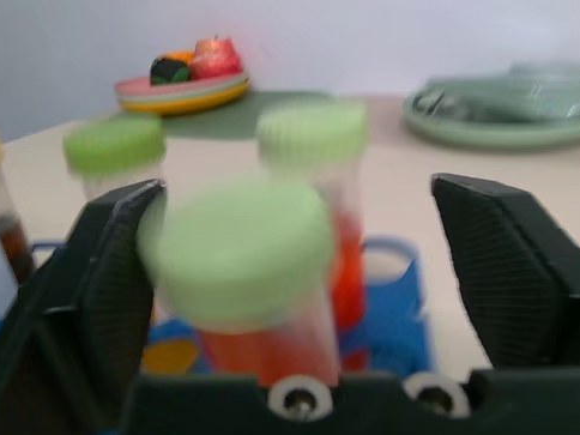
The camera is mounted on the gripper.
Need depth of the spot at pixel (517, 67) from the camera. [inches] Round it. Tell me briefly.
In camera coordinates, the spot at pixel (517, 67) has a depth of 21 inches.
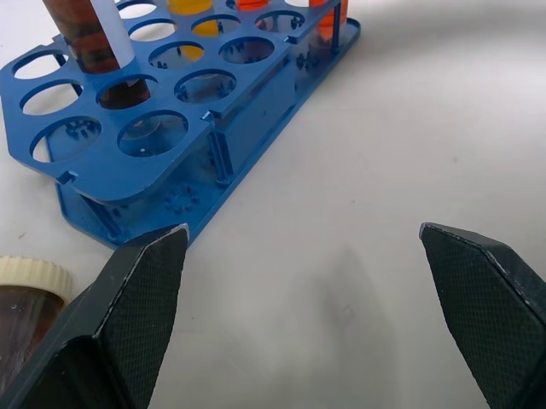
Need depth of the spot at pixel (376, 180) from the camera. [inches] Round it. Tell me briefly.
In camera coordinates, the spot at pixel (376, 180) has a depth of 7 inches.
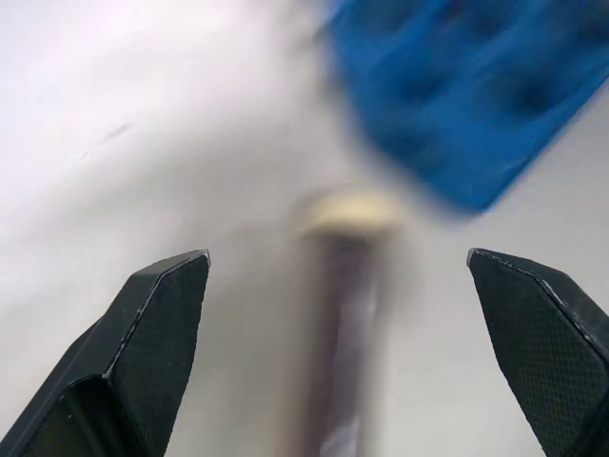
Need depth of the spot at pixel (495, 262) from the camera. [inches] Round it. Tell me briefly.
In camera coordinates, the spot at pixel (495, 262) has a depth of 3 inches.
